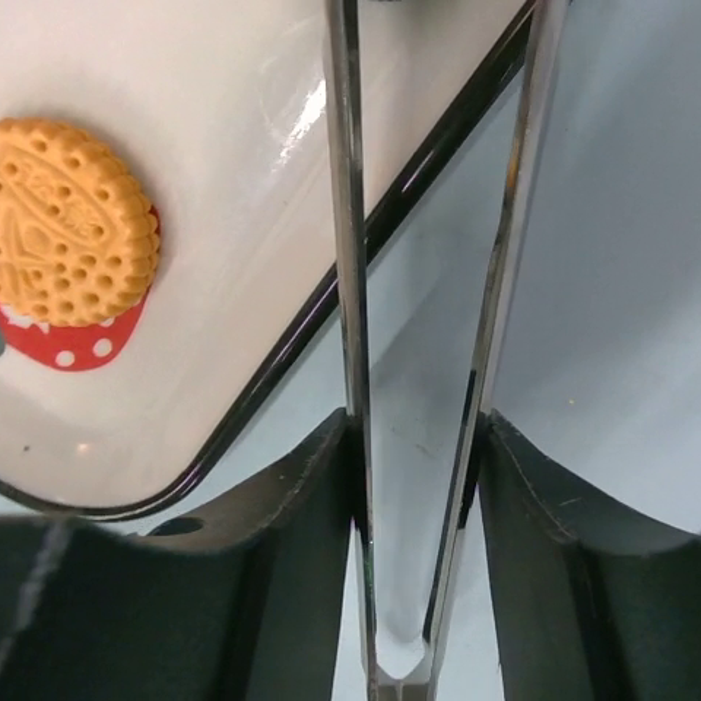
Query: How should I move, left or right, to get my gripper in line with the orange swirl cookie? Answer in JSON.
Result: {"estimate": "left"}
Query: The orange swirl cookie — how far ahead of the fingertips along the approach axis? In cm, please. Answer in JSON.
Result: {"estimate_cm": 2.4}
